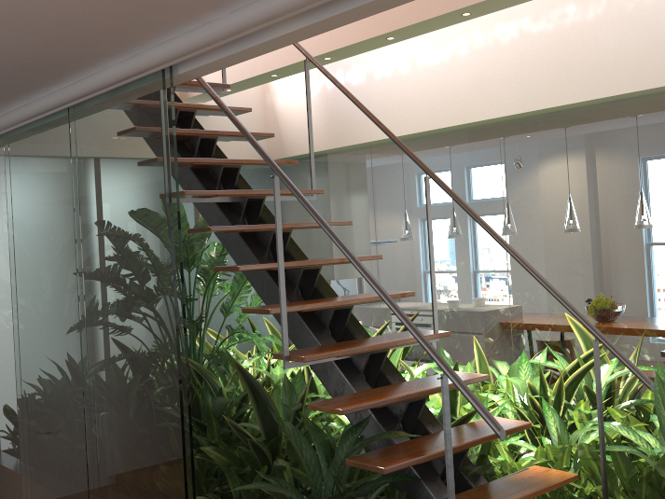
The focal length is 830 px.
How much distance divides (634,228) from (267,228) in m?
2.04

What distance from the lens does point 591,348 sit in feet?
13.3

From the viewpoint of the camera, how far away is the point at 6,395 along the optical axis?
16.0 feet

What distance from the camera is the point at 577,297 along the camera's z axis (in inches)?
184

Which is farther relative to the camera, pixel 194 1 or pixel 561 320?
pixel 561 320

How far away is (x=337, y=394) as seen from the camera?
10.7 feet

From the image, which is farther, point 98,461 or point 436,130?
point 436,130

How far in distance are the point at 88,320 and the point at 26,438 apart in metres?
1.11

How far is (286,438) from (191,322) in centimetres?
117

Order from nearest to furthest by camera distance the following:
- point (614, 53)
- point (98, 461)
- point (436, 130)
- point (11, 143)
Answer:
1. point (98, 461)
2. point (614, 53)
3. point (11, 143)
4. point (436, 130)

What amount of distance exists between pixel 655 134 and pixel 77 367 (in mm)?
3111

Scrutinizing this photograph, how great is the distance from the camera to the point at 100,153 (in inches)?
144

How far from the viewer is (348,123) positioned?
19.5 feet

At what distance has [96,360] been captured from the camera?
3784 mm

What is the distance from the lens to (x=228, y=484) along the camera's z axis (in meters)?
3.67

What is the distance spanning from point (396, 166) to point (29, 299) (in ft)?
8.47

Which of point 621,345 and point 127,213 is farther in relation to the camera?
point 621,345

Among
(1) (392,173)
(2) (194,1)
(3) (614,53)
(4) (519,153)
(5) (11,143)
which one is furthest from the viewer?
(1) (392,173)

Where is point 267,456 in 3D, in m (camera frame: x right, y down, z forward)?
(-0.27, 0.87, 3.54)

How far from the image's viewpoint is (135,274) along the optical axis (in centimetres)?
344

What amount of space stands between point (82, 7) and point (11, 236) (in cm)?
236

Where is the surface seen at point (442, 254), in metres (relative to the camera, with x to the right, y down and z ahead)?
(0.73, 0.03, 5.48)

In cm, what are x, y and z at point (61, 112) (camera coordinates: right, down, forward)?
(-128, -65, 397)
